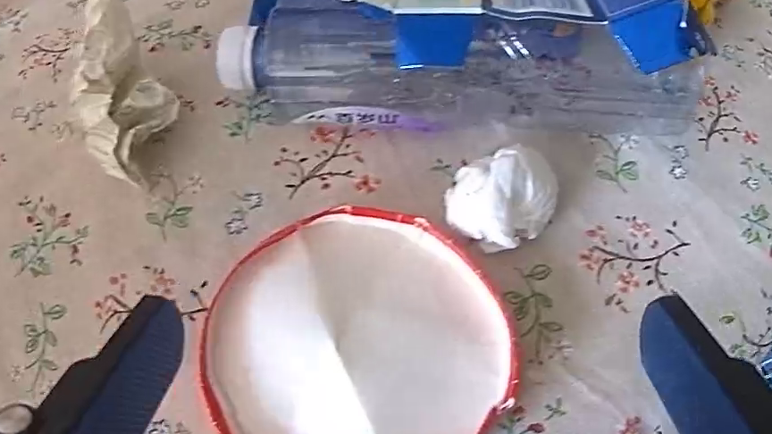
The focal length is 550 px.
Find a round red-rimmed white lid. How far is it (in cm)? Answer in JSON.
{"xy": [358, 353], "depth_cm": 19.5}
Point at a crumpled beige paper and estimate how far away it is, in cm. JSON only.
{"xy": [116, 85], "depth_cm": 23.6}
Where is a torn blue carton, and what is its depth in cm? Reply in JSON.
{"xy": [506, 0], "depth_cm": 24.1}
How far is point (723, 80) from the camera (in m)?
0.301
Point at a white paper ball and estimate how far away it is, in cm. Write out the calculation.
Location: (503, 198)
Endpoints: (450, 225), (555, 175)
Span in pixels = sqrt((555 - 450)^2 + (225 - 175)^2) = 116 px
Physical span: about 4.9 cm
Depth = focal length * physical span / span in pixels = 550 * 4.9 / 116 = 23.2 cm
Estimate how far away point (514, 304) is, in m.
0.219
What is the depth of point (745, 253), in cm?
23.1
